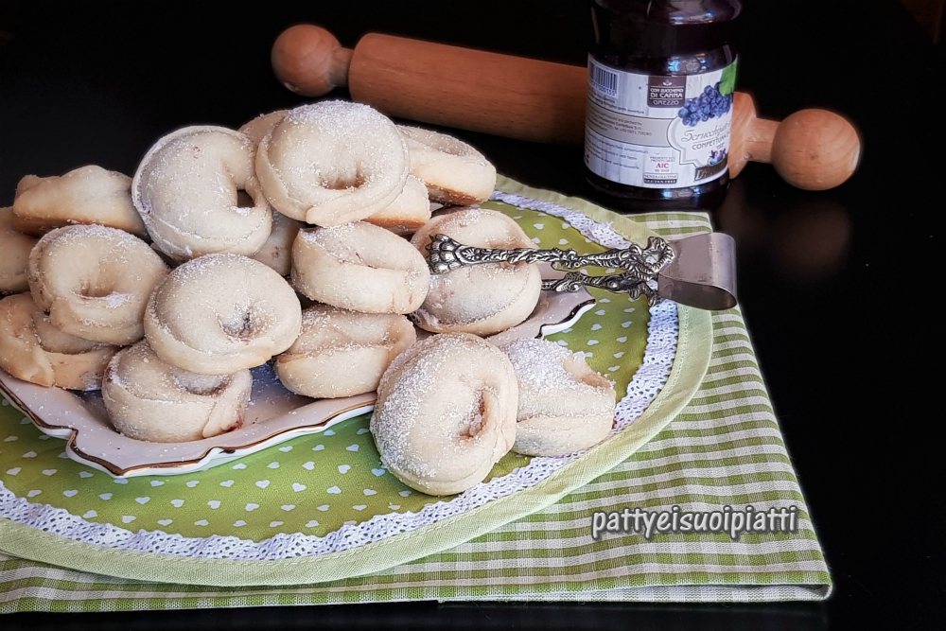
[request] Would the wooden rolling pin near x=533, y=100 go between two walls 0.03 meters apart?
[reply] No
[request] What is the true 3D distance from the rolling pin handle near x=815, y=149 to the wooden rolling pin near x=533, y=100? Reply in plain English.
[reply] They're about 0.154 meters apart.
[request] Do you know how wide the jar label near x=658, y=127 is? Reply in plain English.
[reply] 0.069 meters
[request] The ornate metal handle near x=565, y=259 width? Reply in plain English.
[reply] I'd put it at 0.017 meters.
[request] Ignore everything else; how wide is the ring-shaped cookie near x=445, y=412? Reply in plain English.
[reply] Maybe 0.061 meters.
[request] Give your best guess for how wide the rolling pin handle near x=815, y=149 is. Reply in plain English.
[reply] 0.041 meters wide.
